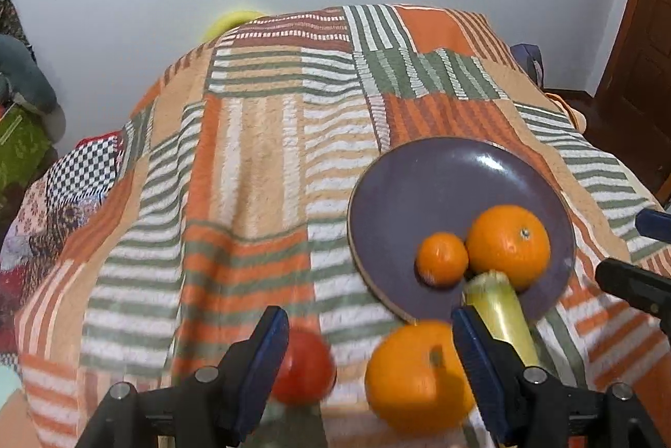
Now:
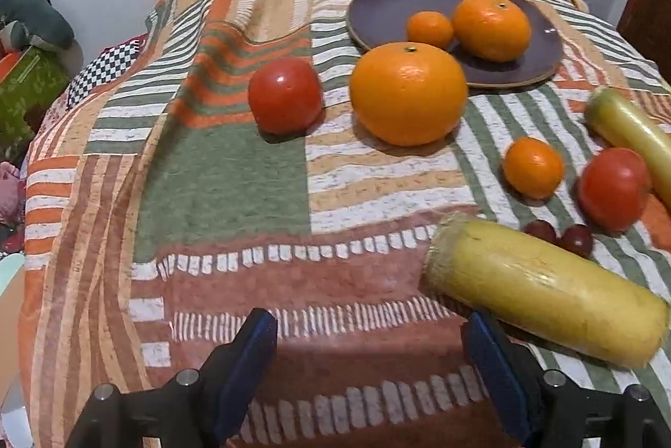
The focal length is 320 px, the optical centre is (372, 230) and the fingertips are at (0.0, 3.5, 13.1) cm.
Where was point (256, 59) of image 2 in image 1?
[250, 271]
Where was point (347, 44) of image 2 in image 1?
[350, 271]
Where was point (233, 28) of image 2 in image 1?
[219, 233]
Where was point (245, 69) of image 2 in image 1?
[238, 288]
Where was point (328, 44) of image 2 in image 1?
[329, 267]
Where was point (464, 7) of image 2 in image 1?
[481, 227]
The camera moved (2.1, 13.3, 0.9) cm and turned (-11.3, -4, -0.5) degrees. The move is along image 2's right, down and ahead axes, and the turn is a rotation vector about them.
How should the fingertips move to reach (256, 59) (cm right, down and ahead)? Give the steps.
Match in image 1: (250, 271)
Lens distortion: too large to triangulate
Depth by eye ≈ 23.5 cm
Right of the camera ≈ -10.0 cm
Down from the camera ≈ -14.7 cm
Offset = (right, down, depth) - fingertips = (-10.0, -14.7, 23.5) - (0.0, 3.5, 13.1) = (-10.0, -18.2, 10.4) cm
Between the fingers? no
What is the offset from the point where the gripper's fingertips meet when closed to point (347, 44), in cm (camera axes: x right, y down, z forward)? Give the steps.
Match in image 1: (350, 271)
Lens distortion: too large to triangulate
Depth by eye ≈ 22.7 cm
Right of the camera ≈ -2.0 cm
Down from the camera ≈ -15.0 cm
Offset = (right, down, depth) - fingertips = (-2.0, -15.0, 22.7) - (0.0, 3.5, 13.1) = (-2.0, -18.5, 9.6) cm
Between the fingers? no
